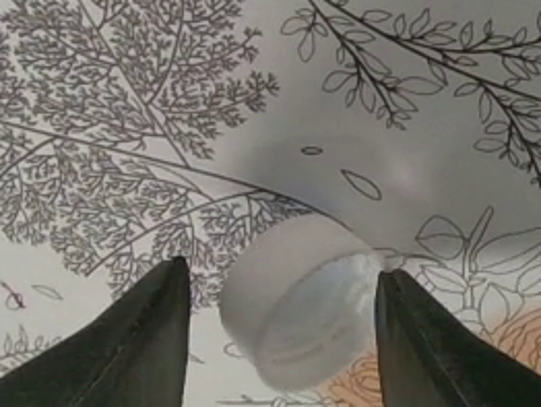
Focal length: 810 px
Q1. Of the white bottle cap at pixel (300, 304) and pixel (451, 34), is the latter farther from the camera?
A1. no

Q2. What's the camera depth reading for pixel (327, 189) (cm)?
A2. 15.3cm

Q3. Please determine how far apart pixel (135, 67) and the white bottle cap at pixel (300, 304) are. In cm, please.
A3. 5.4cm

